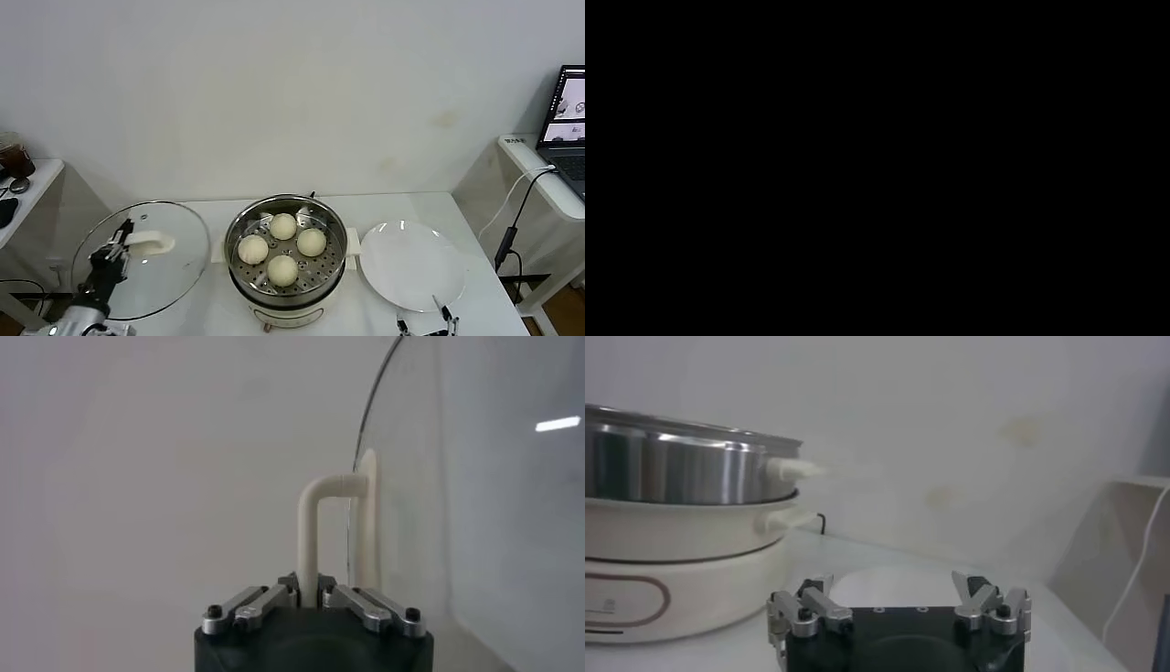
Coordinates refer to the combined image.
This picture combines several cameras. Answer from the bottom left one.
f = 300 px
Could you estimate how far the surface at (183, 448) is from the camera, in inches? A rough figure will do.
~23 in
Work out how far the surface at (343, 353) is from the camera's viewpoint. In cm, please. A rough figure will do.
~58 cm
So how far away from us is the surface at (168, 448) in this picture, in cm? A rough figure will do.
~59 cm
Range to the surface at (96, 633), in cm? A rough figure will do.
~60 cm
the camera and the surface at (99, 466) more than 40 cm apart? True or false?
true
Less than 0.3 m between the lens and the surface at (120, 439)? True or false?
false
